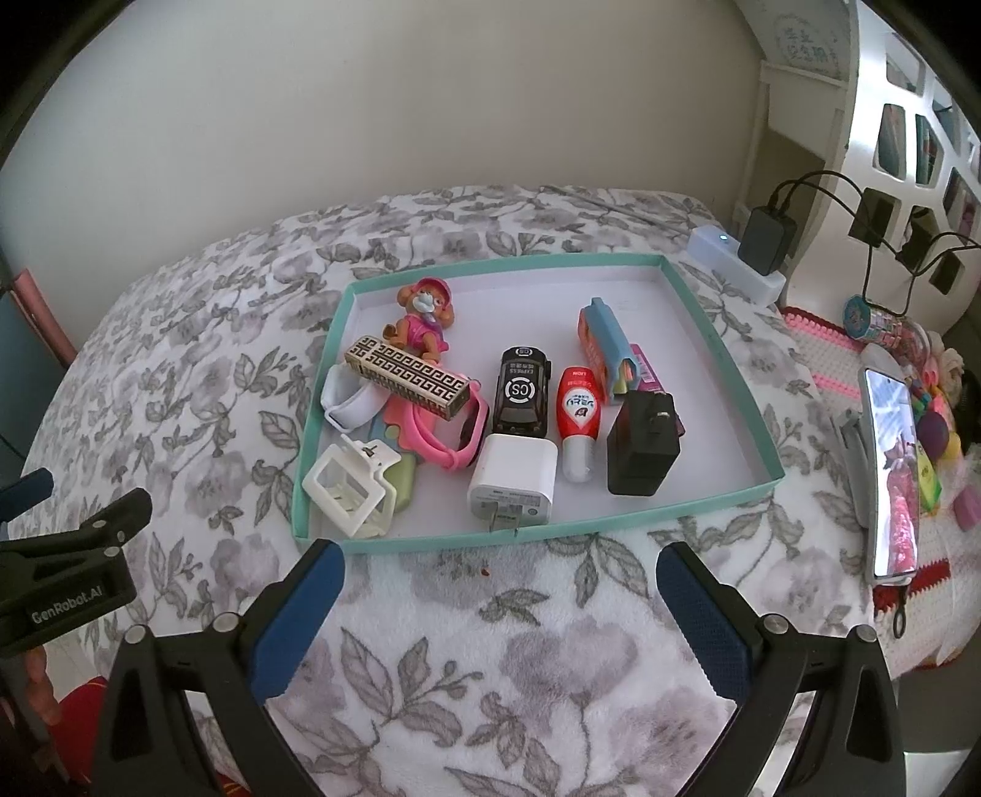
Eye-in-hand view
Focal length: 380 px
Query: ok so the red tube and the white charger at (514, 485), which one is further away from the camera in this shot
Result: The red tube.
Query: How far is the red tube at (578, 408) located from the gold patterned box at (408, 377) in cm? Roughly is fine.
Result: I get 10 centimeters.
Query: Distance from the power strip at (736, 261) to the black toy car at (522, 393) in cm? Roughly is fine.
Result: approx 29 centimeters
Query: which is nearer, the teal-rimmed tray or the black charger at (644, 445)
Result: The black charger is the nearer one.
